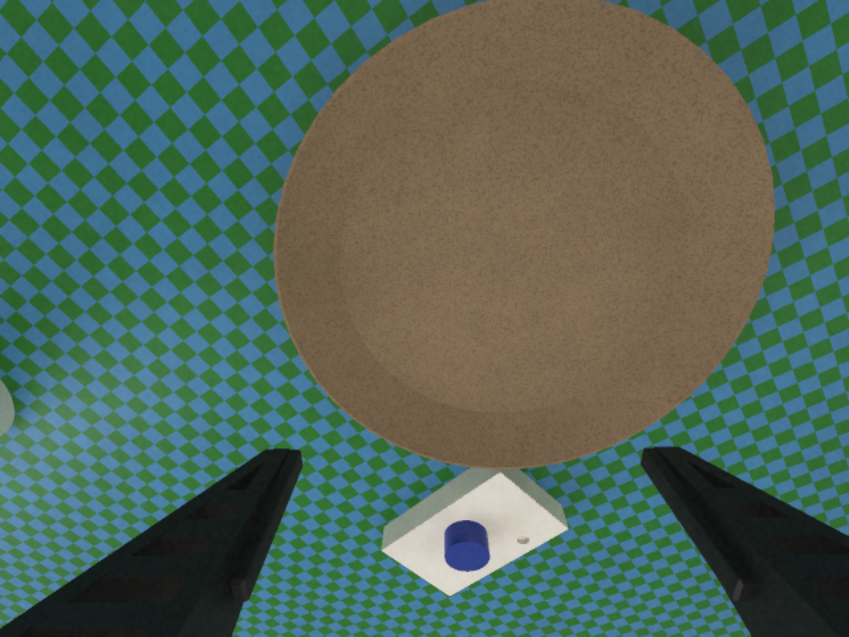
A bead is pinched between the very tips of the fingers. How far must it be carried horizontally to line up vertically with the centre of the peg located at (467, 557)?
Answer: 222 mm
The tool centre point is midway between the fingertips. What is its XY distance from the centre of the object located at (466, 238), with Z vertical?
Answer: 43 mm
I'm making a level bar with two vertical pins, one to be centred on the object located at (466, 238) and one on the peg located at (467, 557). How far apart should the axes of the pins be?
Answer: 198 mm
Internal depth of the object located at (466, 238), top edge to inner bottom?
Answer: 20 mm
